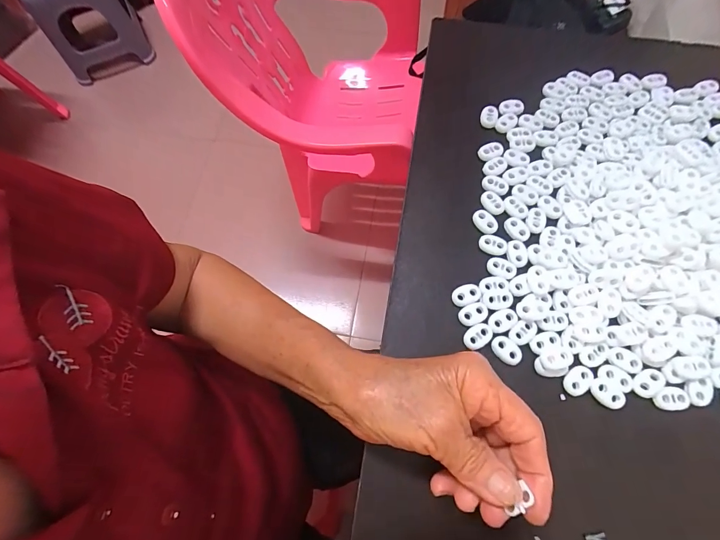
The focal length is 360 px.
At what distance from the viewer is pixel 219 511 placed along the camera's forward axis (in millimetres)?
263

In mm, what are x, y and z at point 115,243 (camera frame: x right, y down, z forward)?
(-163, -18, 239)

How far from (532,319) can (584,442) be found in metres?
0.086

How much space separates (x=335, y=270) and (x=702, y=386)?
38.11 inches

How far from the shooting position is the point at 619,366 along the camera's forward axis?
25.4cm

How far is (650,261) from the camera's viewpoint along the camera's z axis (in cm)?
26.6

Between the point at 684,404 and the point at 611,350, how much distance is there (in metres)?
0.054

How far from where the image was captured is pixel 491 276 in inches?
11.01

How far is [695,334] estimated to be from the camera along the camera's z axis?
0.255 meters

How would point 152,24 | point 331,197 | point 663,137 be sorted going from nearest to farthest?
point 663,137
point 331,197
point 152,24

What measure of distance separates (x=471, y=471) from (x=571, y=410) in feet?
0.355

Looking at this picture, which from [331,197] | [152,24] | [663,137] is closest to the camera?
[663,137]

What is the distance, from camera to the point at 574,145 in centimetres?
31.7

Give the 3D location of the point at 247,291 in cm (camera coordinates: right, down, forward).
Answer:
(-9.0, 1.7, 28.8)

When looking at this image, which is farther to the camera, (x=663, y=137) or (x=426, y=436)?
(x=663, y=137)

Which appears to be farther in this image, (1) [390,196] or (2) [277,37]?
(1) [390,196]

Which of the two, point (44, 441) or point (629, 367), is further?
point (629, 367)

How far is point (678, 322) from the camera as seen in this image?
0.844ft

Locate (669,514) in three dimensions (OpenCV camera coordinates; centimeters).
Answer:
(19.6, 15.5, 22.8)

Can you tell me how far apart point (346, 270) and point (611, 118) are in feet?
2.828

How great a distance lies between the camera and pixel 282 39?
902 mm

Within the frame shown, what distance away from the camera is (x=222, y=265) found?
319 mm

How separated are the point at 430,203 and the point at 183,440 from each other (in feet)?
0.854
